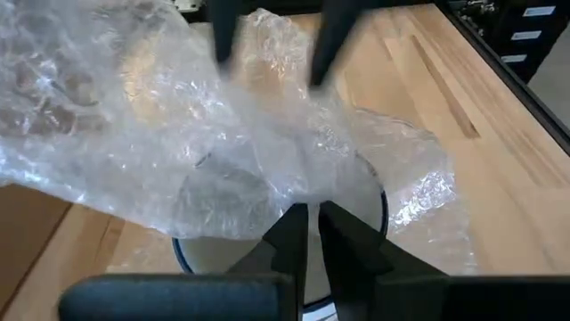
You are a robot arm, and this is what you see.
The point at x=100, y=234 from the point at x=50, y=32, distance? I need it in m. 0.161 m.
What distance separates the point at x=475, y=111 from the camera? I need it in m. 0.300 m.
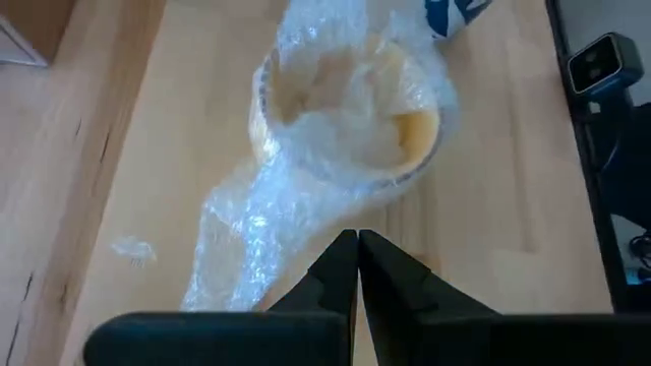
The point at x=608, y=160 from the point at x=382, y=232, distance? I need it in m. 0.252 m.
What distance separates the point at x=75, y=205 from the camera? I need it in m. 0.203 m.
